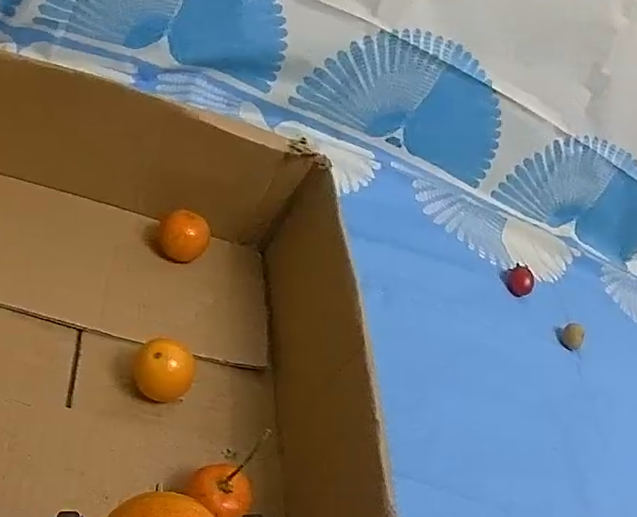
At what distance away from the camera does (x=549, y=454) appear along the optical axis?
593 mm

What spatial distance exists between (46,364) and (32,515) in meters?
0.10

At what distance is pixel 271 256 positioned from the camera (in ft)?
1.77

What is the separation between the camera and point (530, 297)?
2.547 ft

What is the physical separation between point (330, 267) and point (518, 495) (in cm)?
25.8

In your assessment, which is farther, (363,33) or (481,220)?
(481,220)

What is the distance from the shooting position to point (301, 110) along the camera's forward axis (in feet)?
2.60

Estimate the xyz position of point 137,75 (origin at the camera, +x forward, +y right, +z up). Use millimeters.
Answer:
(731, -189, 204)

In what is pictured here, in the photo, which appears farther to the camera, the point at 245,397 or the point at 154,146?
the point at 154,146

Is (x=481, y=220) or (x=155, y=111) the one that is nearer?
(x=155, y=111)

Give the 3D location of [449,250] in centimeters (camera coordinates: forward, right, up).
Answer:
(76.0, 14.4, 1.1)

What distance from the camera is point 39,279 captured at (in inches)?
16.97

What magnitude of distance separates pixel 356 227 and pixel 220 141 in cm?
23.9

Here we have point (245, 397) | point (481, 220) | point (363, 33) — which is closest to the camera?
point (245, 397)

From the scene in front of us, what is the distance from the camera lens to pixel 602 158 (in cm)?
89.5

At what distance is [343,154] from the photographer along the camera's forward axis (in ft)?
2.59

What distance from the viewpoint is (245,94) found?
2.539 feet

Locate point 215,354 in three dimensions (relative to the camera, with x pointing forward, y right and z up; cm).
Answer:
(45.6, -6.7, -6.3)

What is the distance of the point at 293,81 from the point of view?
775mm

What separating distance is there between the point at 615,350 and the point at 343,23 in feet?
1.60

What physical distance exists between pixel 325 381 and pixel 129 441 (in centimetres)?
11.7

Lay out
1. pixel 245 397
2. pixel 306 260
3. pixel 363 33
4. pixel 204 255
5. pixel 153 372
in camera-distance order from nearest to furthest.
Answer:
pixel 153 372 < pixel 245 397 < pixel 306 260 < pixel 204 255 < pixel 363 33

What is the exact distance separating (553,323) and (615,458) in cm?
17.4
